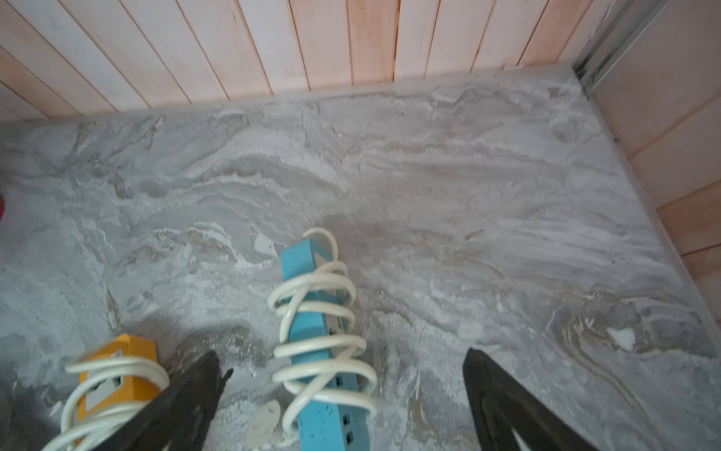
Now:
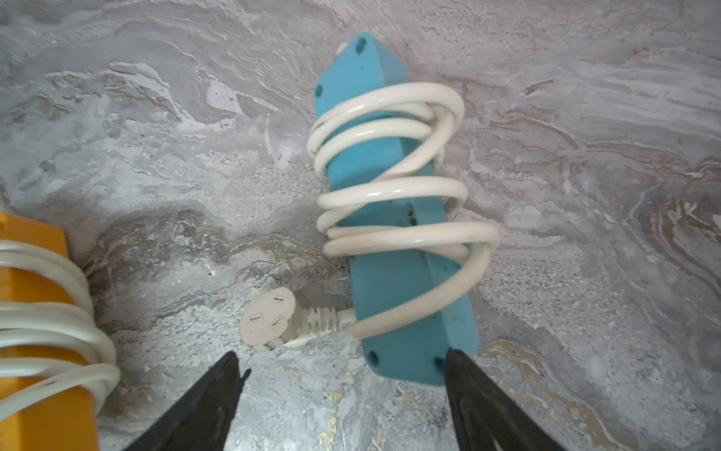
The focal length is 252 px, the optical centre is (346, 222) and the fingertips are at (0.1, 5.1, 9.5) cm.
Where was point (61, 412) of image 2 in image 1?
out of view
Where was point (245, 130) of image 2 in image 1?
[278, 268]
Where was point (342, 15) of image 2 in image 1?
[342, 188]
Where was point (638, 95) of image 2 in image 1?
[542, 240]
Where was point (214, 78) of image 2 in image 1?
[260, 232]
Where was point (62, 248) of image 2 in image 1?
[154, 356]
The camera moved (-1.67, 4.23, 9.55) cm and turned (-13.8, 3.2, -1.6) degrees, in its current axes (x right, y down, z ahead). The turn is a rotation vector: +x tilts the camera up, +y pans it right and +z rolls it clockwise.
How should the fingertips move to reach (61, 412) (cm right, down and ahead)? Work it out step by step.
Same point in image 1: out of view, so can't triangulate
Depth ≈ 12.2 cm
Right of the camera ≈ -13.8 cm
Down from the camera ≈ 8.6 cm
From the fingertips = (right, down, depth) − fingertips = (-13.8, 8.6, 12.2) − (0.1, 5.1, 9.5) = (-13.9, 3.5, 2.7) cm
Is that point where the fingertips would close? no
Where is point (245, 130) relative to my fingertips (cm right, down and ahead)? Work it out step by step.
Same point in image 1: (278, 268)
Lens distortion: small, but non-square pixels can throw off triangulation
Depth ≈ 19.4 cm
Right of the camera ≈ -7.7 cm
Down from the camera ≈ -6.6 cm
From the fingertips = (right, down, depth) − fingertips = (-7.7, -6.6, 19.4) − (0.1, 5.1, 9.5) = (-7.8, -11.7, 9.9) cm
Is that point where the fingertips would close? no
